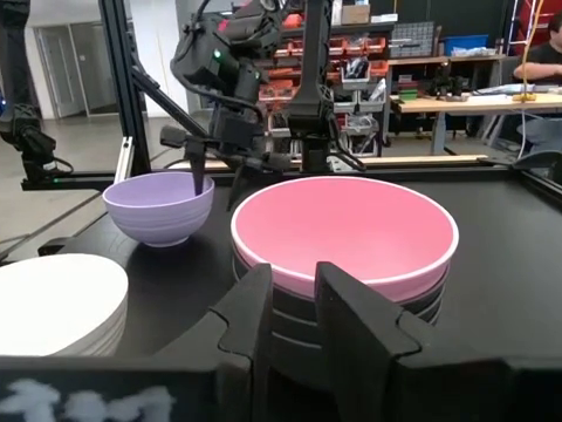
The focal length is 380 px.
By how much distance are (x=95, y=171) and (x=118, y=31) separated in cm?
30.2

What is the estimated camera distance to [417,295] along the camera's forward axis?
21.0 cm

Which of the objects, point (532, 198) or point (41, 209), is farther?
point (41, 209)

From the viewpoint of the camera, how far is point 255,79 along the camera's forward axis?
1.683 ft

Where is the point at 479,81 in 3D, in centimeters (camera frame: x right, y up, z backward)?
(182.2, 119.4, -361.9)

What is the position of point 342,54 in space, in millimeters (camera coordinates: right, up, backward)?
(368, 949, -2333)

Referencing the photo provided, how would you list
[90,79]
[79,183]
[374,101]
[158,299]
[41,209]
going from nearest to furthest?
[158,299] < [79,183] < [374,101] < [41,209] < [90,79]

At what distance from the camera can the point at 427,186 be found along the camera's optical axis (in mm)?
675

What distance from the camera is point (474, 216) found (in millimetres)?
553

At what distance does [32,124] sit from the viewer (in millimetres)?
724

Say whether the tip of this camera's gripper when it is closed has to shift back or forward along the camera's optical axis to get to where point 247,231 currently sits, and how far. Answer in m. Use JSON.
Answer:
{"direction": "forward", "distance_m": 0.170}

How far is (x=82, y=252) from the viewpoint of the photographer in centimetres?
49.5

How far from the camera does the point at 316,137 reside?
715 mm

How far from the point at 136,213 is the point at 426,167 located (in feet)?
1.900

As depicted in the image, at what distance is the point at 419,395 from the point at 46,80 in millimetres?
5555

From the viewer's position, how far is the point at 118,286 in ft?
0.955

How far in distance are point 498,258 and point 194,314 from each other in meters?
0.344

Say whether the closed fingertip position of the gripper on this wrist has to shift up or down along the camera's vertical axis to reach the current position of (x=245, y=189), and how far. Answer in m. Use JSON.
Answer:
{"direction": "up", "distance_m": 0.060}

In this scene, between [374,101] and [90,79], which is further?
[90,79]

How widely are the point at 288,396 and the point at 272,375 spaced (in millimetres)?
24

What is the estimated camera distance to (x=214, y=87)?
491 millimetres

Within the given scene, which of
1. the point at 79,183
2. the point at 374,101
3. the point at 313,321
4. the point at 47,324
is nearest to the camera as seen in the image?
the point at 313,321

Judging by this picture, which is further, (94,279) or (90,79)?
(90,79)

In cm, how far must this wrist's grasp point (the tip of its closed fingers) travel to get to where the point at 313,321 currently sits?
10.7

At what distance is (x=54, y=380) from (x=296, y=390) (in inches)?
10.88

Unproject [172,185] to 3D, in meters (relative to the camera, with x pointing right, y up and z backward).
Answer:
(-0.162, 0.038, -0.556)

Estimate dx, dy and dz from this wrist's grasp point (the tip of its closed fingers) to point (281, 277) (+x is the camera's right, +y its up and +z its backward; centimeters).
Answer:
(-0.3, -1.6, -9.5)
